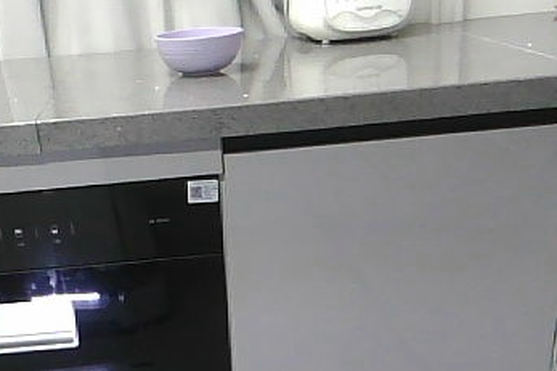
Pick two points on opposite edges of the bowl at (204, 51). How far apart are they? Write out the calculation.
Actual size ≈ 11.6 cm
Edge pixels: (159, 51), (238, 51)
Size in the image = 238 - 159 = 79 px
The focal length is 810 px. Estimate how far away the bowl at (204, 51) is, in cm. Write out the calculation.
Distance from the camera = focal length · actual size / size in the image = 810 · 11.6 / 79 = 118.9 cm
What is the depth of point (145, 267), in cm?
109.6
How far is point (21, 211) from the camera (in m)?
1.05
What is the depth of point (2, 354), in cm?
114.5
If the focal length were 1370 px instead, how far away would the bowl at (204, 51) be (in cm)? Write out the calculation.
Distance from the camera = focal length · actual size / size in the image = 1370 · 11.6 / 79 = 201.2 cm
